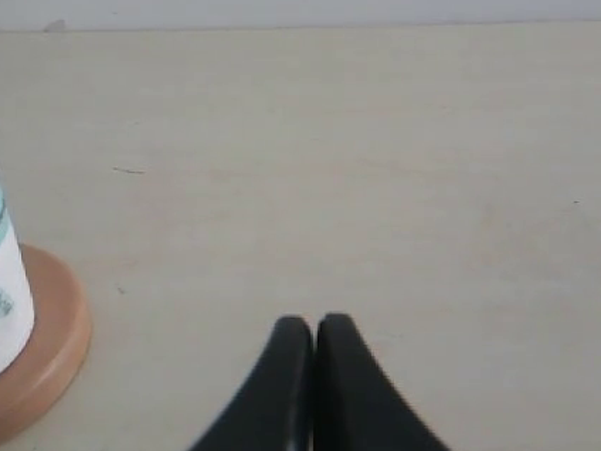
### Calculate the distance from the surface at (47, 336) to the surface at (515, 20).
20.5 in.

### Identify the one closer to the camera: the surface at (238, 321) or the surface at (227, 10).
The surface at (238, 321).

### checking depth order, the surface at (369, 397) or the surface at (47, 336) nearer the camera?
The surface at (369, 397).

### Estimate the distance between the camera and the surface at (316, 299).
14.4 in.

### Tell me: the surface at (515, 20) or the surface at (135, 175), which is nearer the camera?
The surface at (135, 175).

